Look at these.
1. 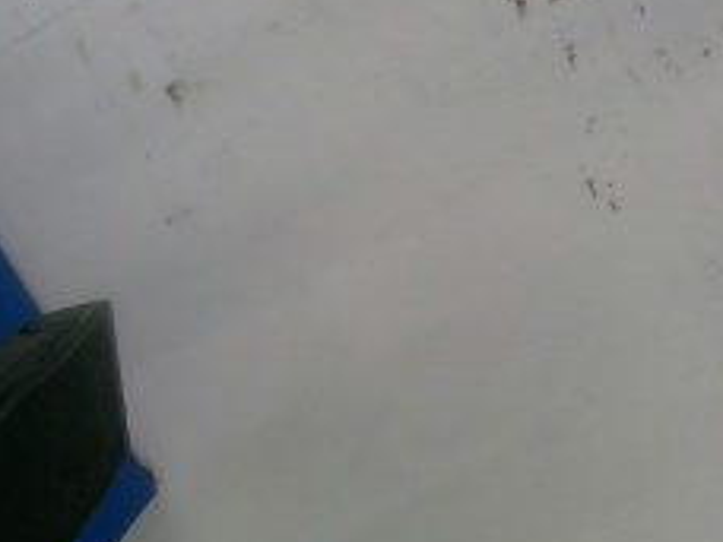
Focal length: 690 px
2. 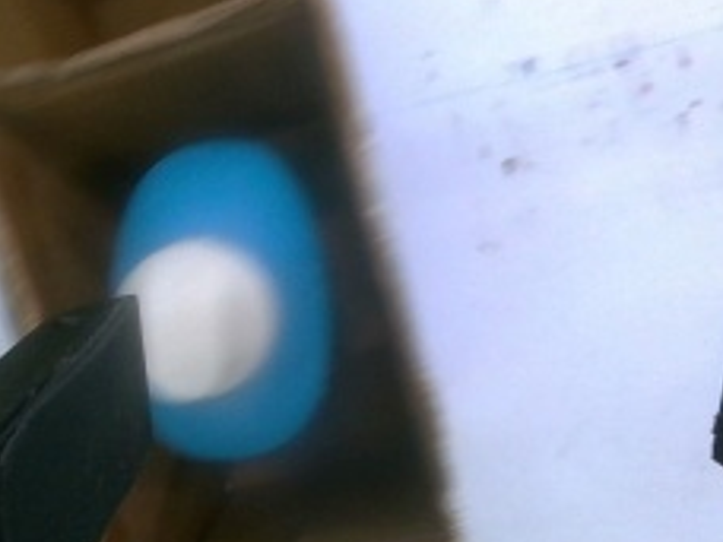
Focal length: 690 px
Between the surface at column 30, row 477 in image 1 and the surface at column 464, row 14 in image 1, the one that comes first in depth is the surface at column 30, row 477 in image 1.
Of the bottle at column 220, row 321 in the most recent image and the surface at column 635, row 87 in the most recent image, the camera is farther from the surface at column 635, row 87 in the most recent image.
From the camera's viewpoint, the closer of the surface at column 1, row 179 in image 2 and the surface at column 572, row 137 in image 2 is the surface at column 1, row 179 in image 2.
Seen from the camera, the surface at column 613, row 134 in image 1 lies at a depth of 23 cm.
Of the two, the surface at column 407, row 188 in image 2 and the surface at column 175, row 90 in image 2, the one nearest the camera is the surface at column 175, row 90 in image 2.
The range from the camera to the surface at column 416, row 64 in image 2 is 34 cm.
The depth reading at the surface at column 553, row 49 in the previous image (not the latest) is 23 cm.
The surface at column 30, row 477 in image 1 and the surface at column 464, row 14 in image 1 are 20 cm apart.
